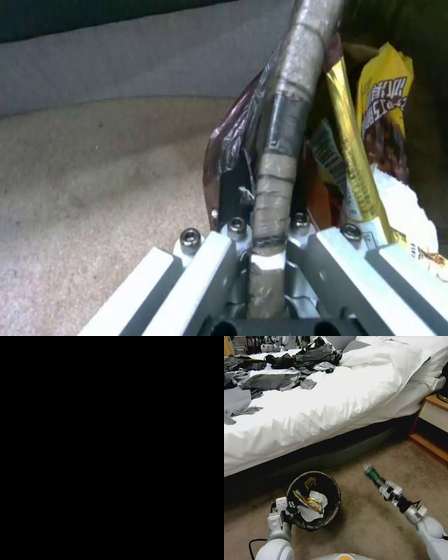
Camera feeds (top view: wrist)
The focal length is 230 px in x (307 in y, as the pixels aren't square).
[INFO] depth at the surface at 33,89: 44 cm
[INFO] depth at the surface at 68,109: 48 cm
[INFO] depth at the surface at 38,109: 48 cm
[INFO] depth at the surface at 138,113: 47 cm
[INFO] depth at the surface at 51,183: 40 cm
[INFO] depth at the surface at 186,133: 45 cm
